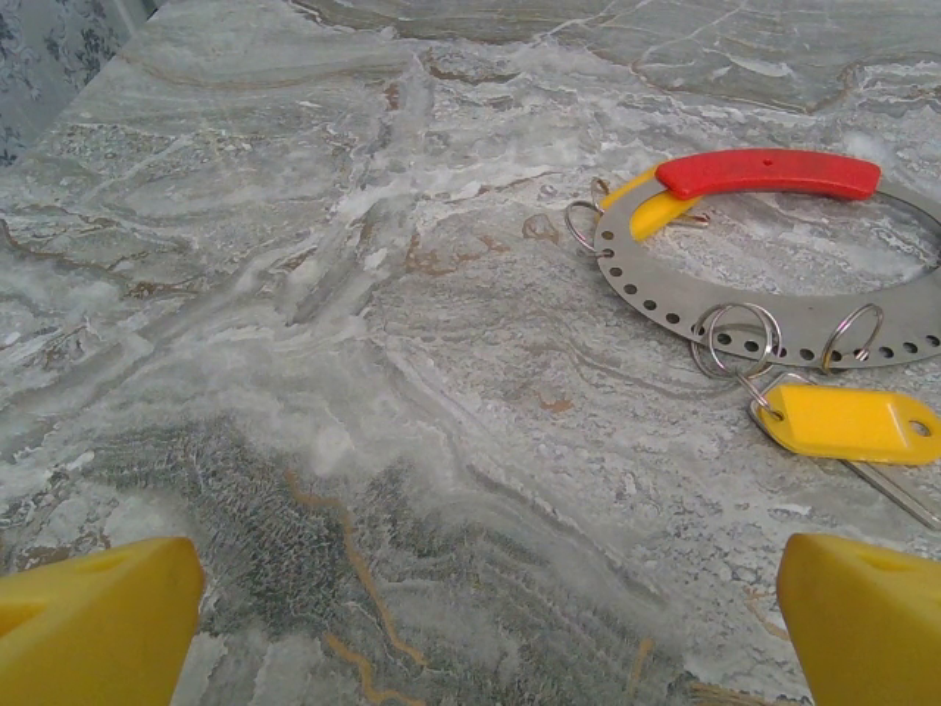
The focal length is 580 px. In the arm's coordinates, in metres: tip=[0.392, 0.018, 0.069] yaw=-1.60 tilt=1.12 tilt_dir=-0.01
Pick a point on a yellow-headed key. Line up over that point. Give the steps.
Yellow-headed key: at (846, 424)
Where the gripper would land: (492, 643)
Offset right in the picture ≈ 0.096 m
Offset up in the picture ≈ 0.053 m
Picture right, in the arm's axes = (cos(yaw), sin(yaw)) = (cos(-1.60), sin(-1.60)) = (-0.029, -1.000)
Picture up, in the arm's axes = (-sin(yaw), cos(yaw)) = (1.000, -0.029)
Move = offset right × picture right + offset up × picture up = 0.096 × (-0.029, -1.000) + 0.053 × (1.000, -0.029) = (0.050, -0.098) m
New position = tip + move = (0.392, 0.018) + (0.050, -0.098) = (0.442, -0.080) m
Distance to move = √(0.050² + (-0.098)²) = 0.110 m
Already lined up (within 0.02 m)? 0.110 ≥ 0.02, so no
